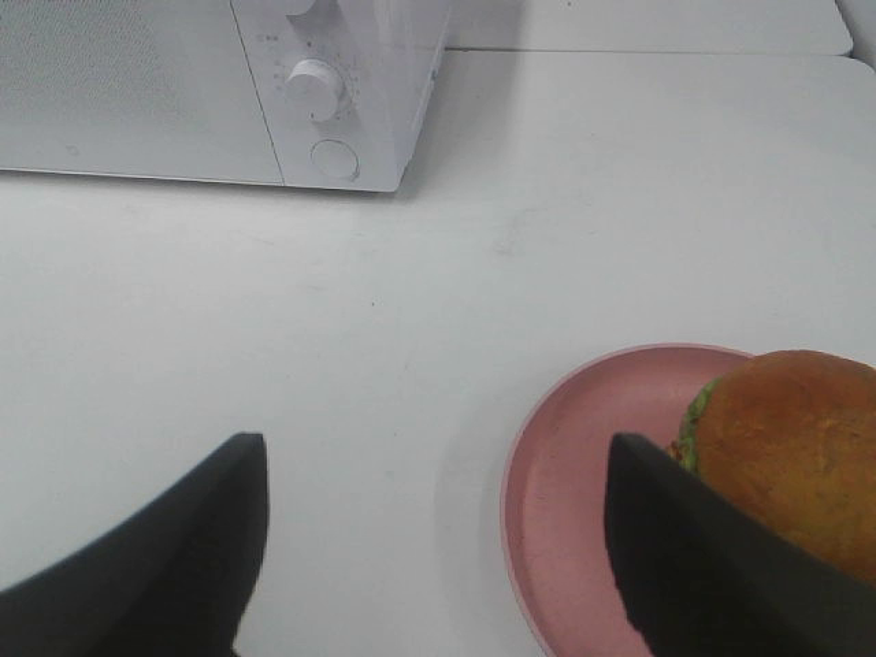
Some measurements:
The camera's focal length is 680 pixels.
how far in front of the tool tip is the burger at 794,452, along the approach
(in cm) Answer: 13.4 centimeters
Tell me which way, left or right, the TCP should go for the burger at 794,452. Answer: right
